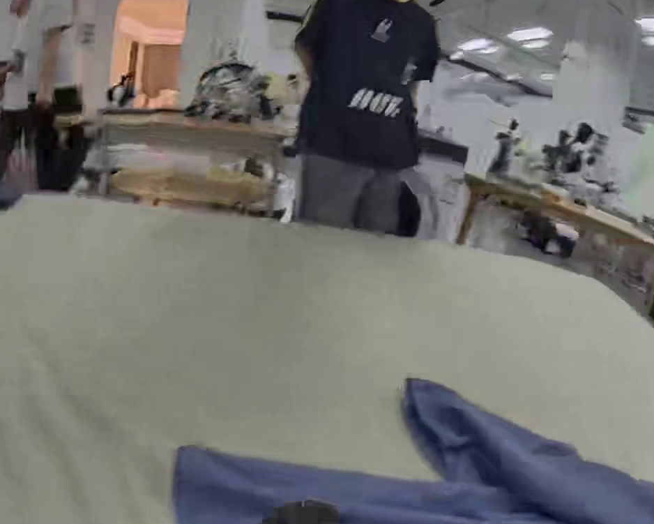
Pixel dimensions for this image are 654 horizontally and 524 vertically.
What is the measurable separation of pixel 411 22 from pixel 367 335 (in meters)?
1.070

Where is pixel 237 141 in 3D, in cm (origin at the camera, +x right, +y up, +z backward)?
(-33.6, 47.1, -147.8)

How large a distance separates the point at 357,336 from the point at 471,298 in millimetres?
277

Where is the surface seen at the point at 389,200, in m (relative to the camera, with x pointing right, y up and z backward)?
(0.195, 0.194, -1.233)

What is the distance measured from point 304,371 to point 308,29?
1.132 metres

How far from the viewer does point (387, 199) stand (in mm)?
1231

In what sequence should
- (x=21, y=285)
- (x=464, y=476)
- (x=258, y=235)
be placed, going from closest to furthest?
(x=464, y=476) → (x=21, y=285) → (x=258, y=235)

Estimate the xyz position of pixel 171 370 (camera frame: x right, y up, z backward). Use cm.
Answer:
(-14.7, -10.0, -34.6)

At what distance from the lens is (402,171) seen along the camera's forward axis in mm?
1228

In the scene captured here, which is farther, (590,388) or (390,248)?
(390,248)

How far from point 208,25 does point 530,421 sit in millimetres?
6332

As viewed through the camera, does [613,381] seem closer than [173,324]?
No

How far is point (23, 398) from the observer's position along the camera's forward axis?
261 mm

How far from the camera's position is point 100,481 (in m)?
0.221

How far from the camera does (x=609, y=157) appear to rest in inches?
141.47

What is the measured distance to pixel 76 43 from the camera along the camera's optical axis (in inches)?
169.94

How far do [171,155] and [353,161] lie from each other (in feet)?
3.520

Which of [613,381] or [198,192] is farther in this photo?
[198,192]

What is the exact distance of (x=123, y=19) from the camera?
16.046ft

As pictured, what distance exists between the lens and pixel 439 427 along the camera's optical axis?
1.161 ft

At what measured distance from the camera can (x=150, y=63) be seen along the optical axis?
5.295 metres

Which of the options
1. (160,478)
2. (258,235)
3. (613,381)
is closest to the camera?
(160,478)

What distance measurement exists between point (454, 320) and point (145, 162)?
1.696m
